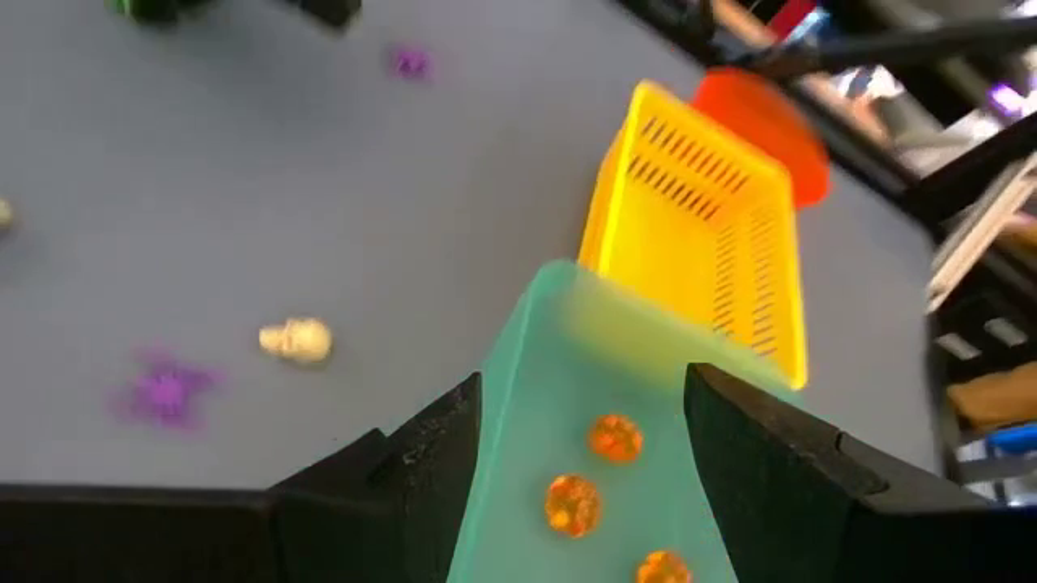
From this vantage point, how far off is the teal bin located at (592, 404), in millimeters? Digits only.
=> 249
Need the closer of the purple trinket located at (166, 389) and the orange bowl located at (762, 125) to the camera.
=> purple trinket
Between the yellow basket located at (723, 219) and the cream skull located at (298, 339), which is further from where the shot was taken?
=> yellow basket
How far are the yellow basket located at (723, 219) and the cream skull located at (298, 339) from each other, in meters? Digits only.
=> 0.272
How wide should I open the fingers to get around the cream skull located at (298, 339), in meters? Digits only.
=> 0.016
